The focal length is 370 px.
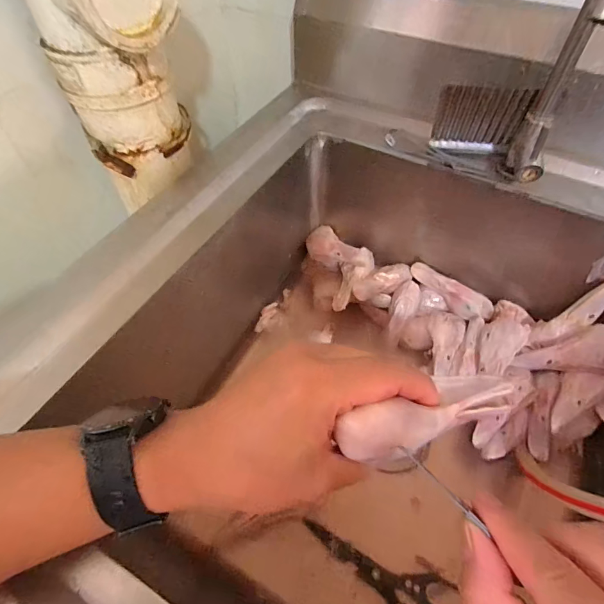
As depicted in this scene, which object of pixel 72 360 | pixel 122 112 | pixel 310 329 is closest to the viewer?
pixel 72 360

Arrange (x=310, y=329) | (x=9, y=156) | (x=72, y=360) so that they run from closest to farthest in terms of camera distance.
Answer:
1. (x=72, y=360)
2. (x=9, y=156)
3. (x=310, y=329)

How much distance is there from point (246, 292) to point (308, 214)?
176mm

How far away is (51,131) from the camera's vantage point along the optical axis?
1.509 feet

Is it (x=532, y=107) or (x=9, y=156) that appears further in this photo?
(x=9, y=156)

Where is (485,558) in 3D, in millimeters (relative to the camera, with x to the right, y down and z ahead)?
(81, 114, 164)

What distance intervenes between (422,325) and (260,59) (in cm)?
54.8

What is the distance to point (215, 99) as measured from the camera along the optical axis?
673mm

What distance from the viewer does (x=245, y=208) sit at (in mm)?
434

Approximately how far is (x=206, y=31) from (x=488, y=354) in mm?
664

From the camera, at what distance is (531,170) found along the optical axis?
0.40m

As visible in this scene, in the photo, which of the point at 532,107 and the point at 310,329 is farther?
the point at 310,329

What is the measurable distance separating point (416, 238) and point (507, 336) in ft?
0.75

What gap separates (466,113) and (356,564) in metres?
0.53

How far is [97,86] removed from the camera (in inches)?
14.34

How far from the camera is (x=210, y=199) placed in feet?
1.38

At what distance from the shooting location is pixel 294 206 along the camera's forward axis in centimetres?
55.3

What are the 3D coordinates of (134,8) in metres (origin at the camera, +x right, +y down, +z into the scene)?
(-0.148, -0.260, 0.326)

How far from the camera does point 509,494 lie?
45.9cm

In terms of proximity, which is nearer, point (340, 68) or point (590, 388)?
point (590, 388)

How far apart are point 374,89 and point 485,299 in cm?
35.4

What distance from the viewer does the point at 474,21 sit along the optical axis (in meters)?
0.45

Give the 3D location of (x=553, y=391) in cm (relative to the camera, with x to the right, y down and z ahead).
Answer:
(32.7, 11.6, 48.0)
